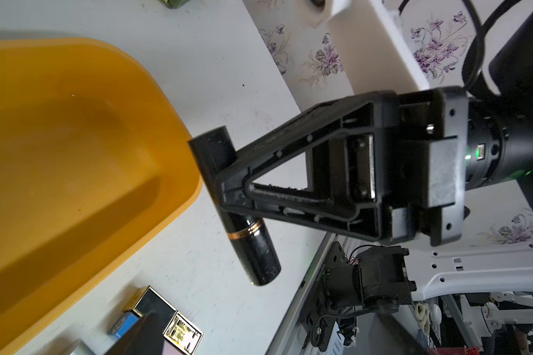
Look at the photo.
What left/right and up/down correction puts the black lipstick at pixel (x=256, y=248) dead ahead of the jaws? Left by 1 centimetre, then up by 0 centimetres
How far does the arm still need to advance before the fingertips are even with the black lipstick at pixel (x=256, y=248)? 4 centimetres
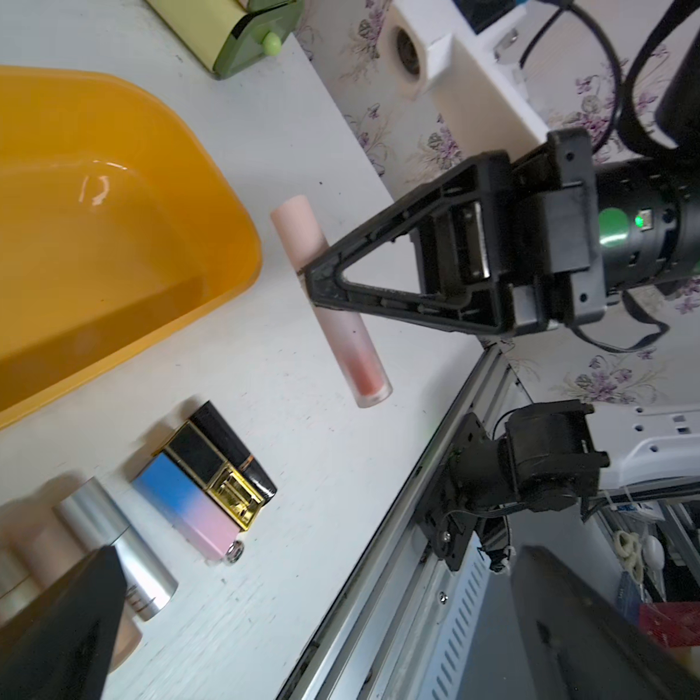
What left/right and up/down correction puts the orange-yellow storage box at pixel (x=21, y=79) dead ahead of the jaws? Left by 17 centimetres, then up by 11 centimetres
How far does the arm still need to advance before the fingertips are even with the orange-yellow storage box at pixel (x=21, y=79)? 19 centimetres
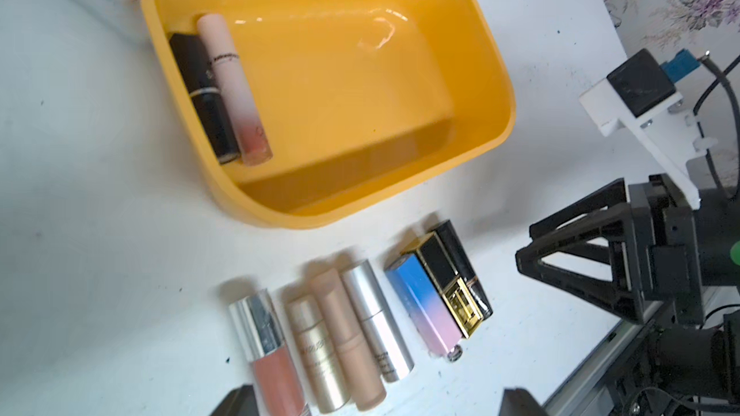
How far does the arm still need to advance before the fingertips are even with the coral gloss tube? 8 centimetres
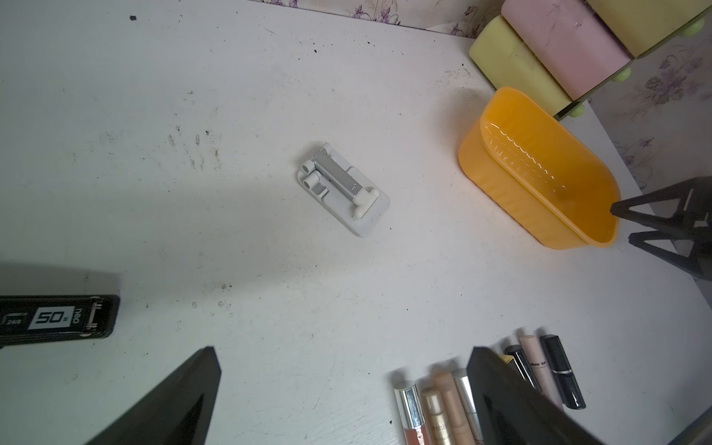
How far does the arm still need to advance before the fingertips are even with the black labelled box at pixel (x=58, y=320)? 6 centimetres
